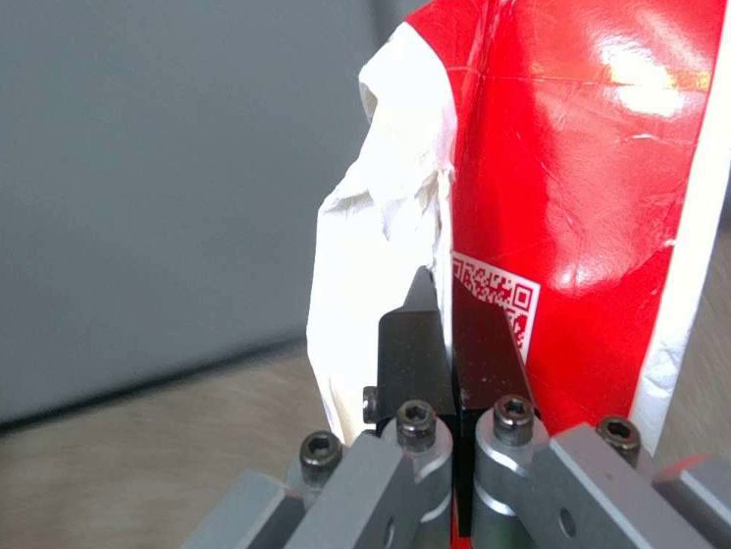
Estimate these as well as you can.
Estimate how far from the lens the spot at (86, 322) is. Use centimetres. Format: JSON
=> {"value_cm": 51.6}
If I'm looking through this camera, how far away is the spot at (199, 206)? Use centimetres. Format: JSON
=> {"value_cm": 43.7}
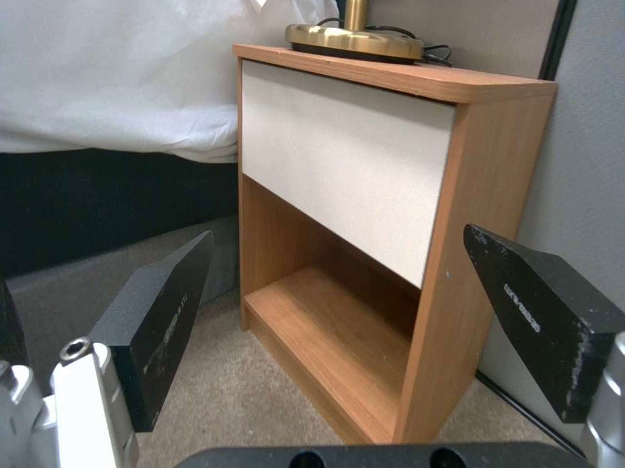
Estimate how far from the lens the spot at (174, 171) is. Use centimetres. Format: JSON
=> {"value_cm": 57.3}
If I'm looking through this camera, how far away is the spot at (161, 312)? Use centimetres. Format: JSON
=> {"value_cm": 8.9}
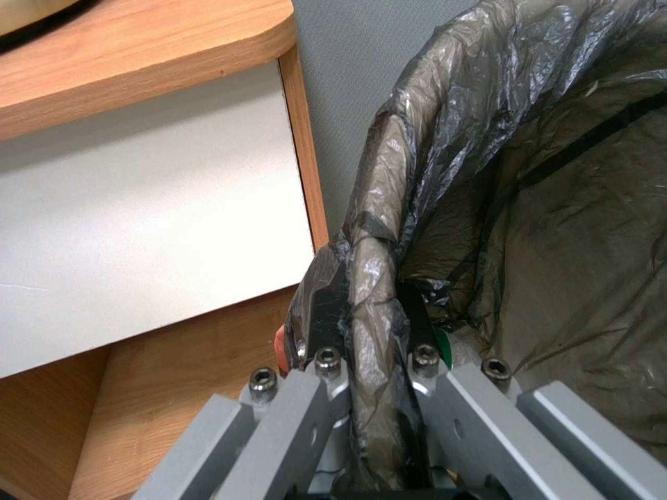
Estimate how far from the lens the spot at (414, 179) is. Use centimetres. Format: JSON
=> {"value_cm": 12.8}
If I'm looking through this camera, how far away is the spot at (631, 124)? Use centimetres. Format: JSON
=> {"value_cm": 17.3}
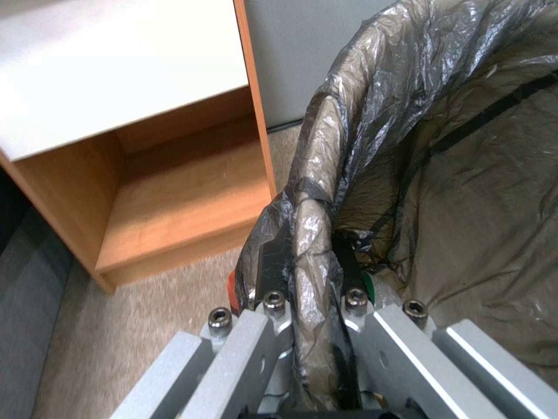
Estimate how far from the lens the spot at (334, 129) is. Use centimetres. Format: JSON
=> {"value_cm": 12.1}
If I'm looking through this camera, how far away is the spot at (108, 202)? Use centimetres. Format: JSON
=> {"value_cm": 66.0}
